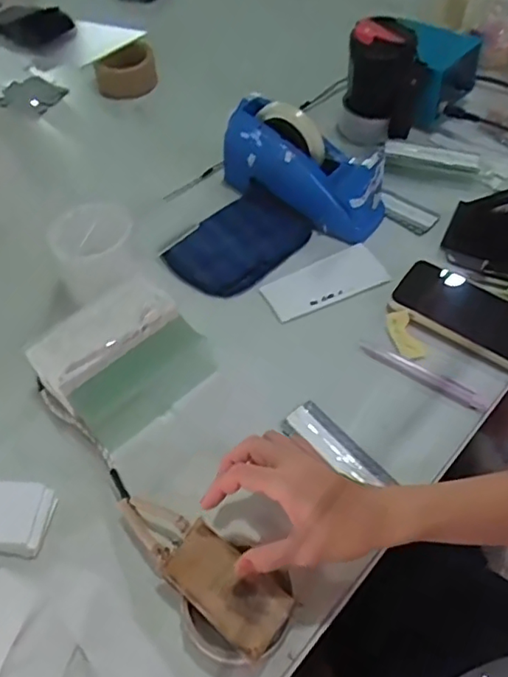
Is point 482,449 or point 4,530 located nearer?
point 4,530

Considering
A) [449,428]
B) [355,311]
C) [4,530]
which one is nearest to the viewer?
[4,530]

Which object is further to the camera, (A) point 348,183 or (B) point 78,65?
(B) point 78,65

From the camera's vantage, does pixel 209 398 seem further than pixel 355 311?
No

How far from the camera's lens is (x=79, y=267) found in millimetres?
603

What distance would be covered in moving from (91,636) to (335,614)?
0.640 feet

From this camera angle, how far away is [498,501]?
0.427 m

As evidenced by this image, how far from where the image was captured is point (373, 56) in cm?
72.7

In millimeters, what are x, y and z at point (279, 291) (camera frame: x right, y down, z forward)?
(30, -56, 674)

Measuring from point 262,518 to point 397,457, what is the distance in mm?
143

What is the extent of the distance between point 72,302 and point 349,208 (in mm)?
345

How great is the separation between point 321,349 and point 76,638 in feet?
1.154

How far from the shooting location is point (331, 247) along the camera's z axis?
0.722 metres

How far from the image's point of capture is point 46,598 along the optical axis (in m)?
0.464

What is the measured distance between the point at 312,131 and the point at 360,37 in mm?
152

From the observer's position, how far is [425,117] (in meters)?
0.817

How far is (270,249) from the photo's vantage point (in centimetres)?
71.4

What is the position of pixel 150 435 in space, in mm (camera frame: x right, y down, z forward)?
(-99, 92, 545)

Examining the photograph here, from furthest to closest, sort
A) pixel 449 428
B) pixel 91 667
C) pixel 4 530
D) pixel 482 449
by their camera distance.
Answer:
pixel 482 449
pixel 449 428
pixel 4 530
pixel 91 667

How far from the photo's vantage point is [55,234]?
0.600m

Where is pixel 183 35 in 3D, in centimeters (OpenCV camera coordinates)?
(-18.4, -79.5, 150.0)

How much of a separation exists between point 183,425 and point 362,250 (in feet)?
1.037

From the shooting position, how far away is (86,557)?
48.9 cm
